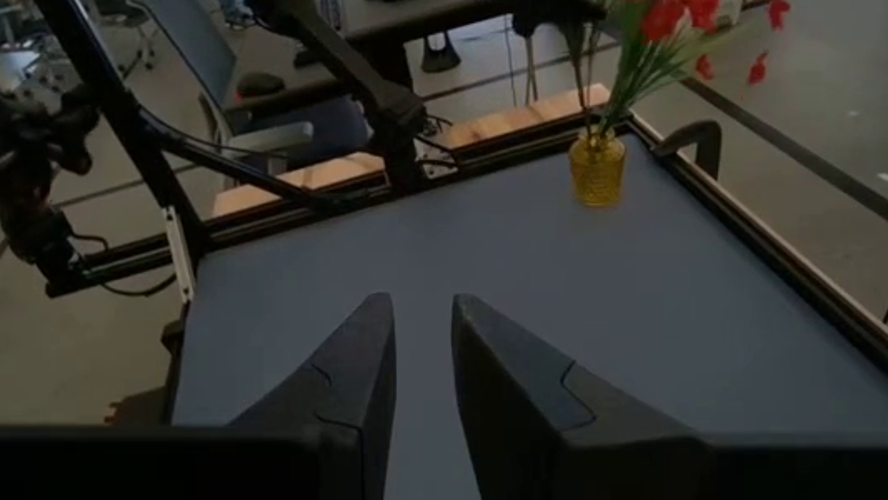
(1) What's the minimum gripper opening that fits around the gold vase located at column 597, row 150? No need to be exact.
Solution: Roughly 0.07 meters.
